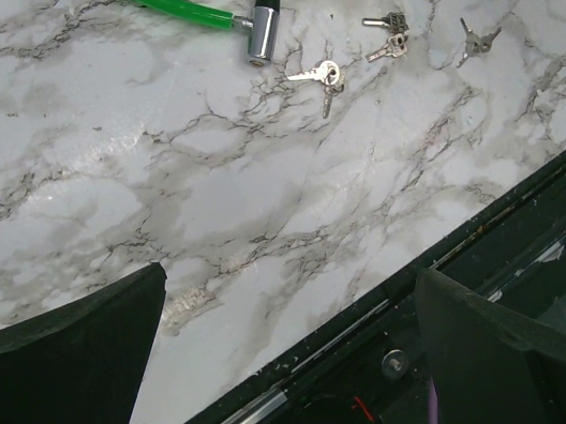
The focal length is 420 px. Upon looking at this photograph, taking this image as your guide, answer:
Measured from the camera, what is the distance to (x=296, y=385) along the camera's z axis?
0.386 meters

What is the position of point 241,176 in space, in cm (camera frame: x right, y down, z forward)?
(-3.4, -3.0, 35.2)

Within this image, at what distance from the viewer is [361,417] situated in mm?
394

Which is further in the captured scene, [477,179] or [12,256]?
[477,179]

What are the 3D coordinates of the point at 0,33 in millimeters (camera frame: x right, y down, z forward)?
(-192, -121, 299)

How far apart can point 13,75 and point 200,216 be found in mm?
161

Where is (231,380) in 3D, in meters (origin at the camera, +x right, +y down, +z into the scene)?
(-0.045, 0.148, 0.365)

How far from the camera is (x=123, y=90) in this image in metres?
0.323

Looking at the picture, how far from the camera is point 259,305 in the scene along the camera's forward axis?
366 mm

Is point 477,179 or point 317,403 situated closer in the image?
point 317,403

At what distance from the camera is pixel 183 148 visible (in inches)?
13.29

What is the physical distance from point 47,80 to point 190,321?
210 mm

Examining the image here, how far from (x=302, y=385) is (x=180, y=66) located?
0.297 metres

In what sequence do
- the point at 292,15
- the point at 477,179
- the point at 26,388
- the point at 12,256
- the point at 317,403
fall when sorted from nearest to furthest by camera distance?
1. the point at 26,388
2. the point at 12,256
3. the point at 292,15
4. the point at 317,403
5. the point at 477,179

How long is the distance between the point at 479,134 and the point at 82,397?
41.7cm

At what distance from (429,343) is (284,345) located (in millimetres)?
260

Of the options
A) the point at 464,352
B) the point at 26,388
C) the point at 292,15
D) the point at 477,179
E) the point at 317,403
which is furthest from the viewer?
the point at 477,179

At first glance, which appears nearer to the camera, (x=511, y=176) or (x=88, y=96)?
(x=88, y=96)

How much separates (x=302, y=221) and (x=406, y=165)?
0.115 m

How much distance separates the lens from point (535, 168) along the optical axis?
0.437 metres

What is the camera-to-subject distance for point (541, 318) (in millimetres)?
456

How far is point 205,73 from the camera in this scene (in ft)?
1.106

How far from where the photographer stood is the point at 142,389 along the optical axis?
1.130ft
